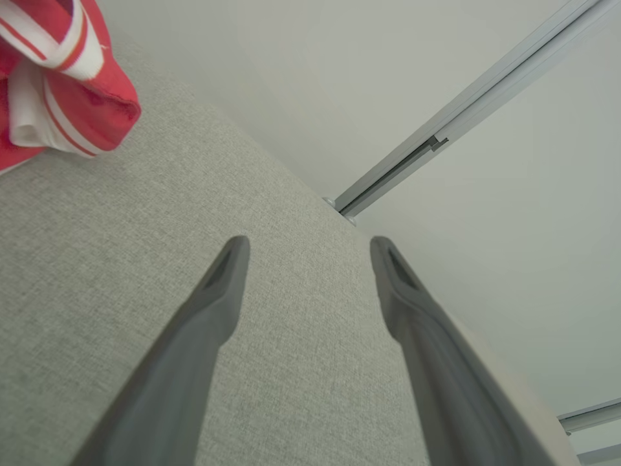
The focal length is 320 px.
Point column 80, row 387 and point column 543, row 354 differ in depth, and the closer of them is point column 80, row 387.
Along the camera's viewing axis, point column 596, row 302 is 74.3 centimetres out.
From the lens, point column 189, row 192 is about 24.4 centimetres away.
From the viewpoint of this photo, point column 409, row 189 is 68.0 centimetres away.
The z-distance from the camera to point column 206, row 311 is 7.7 centimetres.
